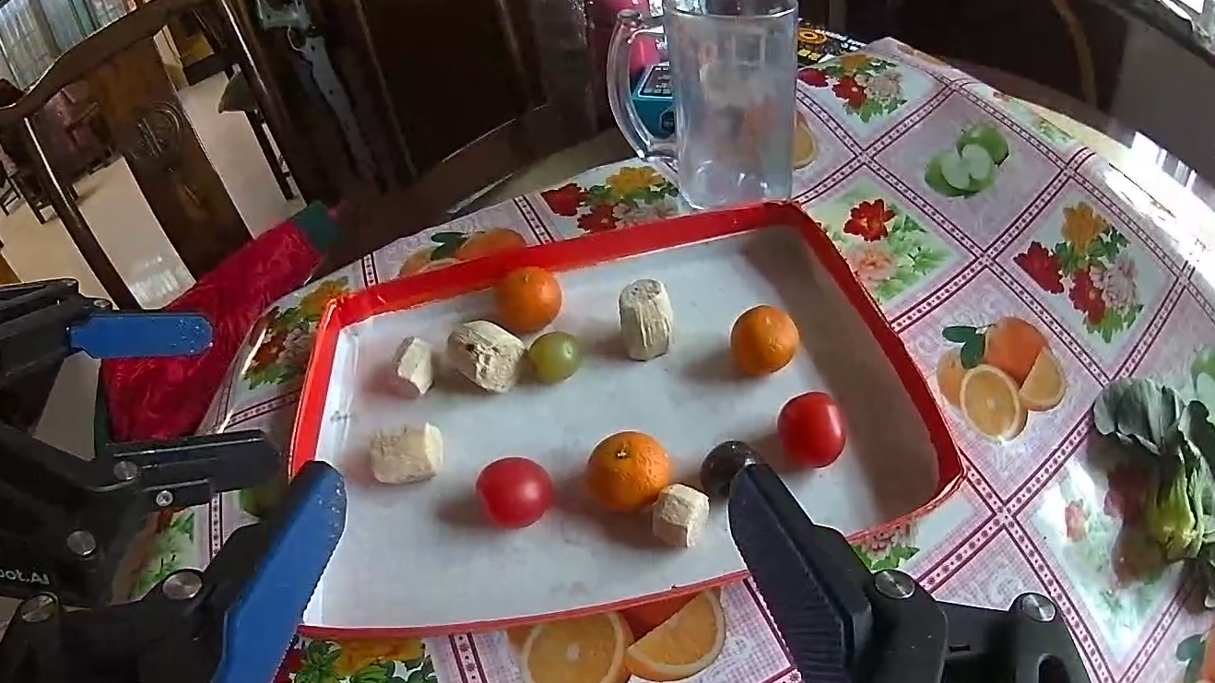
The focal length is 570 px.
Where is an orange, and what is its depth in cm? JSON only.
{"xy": [629, 468], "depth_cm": 22.4}
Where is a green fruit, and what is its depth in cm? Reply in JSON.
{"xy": [552, 351], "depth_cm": 28.5}
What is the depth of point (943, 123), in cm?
33.8
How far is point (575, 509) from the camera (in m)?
0.24
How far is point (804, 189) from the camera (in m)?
0.37
